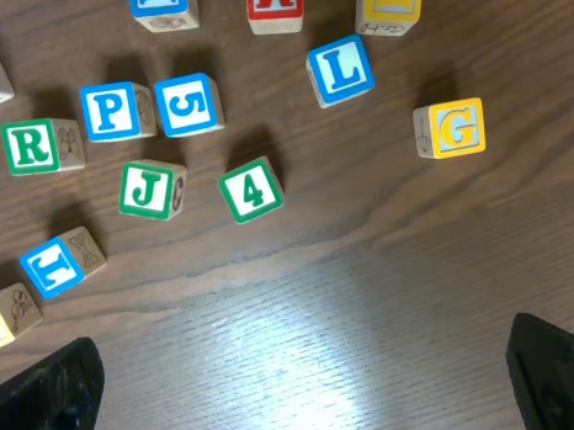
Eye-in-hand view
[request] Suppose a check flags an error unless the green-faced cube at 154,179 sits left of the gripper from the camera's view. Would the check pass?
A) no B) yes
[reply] B
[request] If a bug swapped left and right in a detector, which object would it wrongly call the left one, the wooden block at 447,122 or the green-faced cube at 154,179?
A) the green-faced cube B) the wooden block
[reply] B
